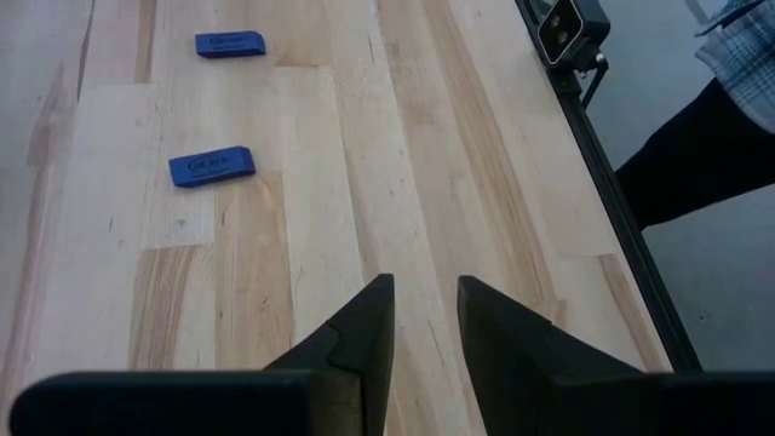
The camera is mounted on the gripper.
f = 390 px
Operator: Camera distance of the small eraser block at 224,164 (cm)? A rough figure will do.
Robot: 25 centimetres.
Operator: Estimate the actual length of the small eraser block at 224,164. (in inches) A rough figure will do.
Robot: 2 inches.
